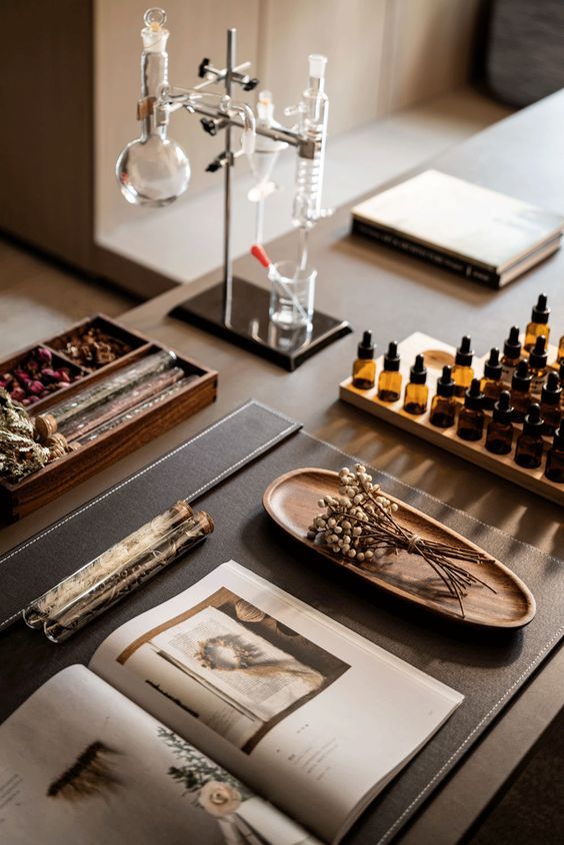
Q1. Along its longest axis, how long is the glass test tube near (127, 578)? Report lengths in meters. No need to be exact.
A1. Approximately 0.2 meters.

Q2. Along its longest axis, how long is the glass tube near (105, 563)? Report lengths in meters. No need to be exact.
A2. Approximately 0.2 meters.

Q3. Along its longest axis, how long is the dried flower bouquet? Report lengths in meters. No need to be exact.
A3. Approximately 0.2 meters.

Q4. Along its longest axis, how long is the wooden oval tray? Report lengths in meters. No need to be exact.
A4. Approximately 0.3 meters.

